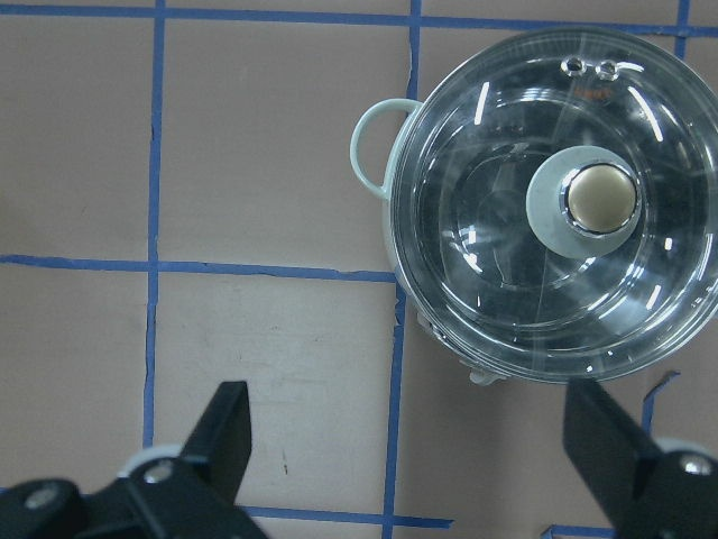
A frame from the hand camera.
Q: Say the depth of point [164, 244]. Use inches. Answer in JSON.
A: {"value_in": 19.4}
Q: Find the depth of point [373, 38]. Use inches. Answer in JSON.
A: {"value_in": 18.8}
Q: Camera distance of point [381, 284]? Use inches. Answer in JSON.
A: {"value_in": 19.3}
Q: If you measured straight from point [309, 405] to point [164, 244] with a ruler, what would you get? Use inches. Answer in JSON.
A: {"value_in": 8.1}
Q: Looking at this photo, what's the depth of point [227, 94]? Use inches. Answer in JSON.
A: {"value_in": 19.1}
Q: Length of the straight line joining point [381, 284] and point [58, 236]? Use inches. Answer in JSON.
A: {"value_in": 12.2}
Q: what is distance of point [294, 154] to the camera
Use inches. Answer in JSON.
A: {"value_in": 19.1}
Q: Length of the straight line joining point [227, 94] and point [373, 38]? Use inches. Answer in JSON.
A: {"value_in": 5.6}
